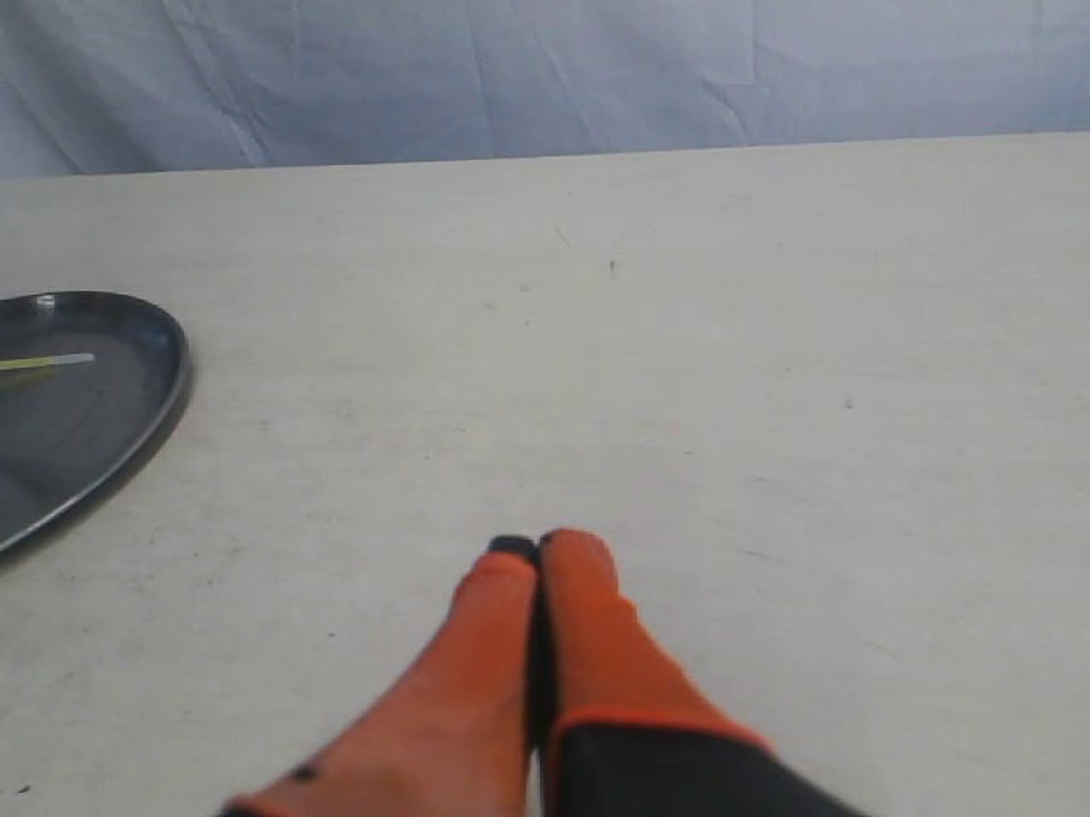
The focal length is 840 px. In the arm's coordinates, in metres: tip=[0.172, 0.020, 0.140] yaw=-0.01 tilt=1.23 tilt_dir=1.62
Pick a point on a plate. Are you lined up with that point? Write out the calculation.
Plate: at (160, 385)
Where the gripper would land if lowered vertically: below the image
Error right in the image ≈ -0.232 m
Error up in the image ≈ 0.277 m
Image right, in the arm's axes = (cos(yaw), sin(yaw)) = (cos(-0.01), sin(-0.01)) = (1.000, -0.010)
Image up, in the arm's axes = (-sin(yaw), cos(yaw)) = (0.010, 1.000)
Move = error right × image right + error up × image up = -0.232 × (1.000, -0.010) + 0.277 × (0.010, 1.000) = (-0.229, 0.279) m
Goal = tip + move = (0.172, 0.020) + (-0.229, 0.279) = (-0.057, 0.299) m
Length of the move = √((-0.229)² + 0.279²) = 0.361 m
Lined up (within 0.02 m)? 0.361 ≥ 0.02, so no
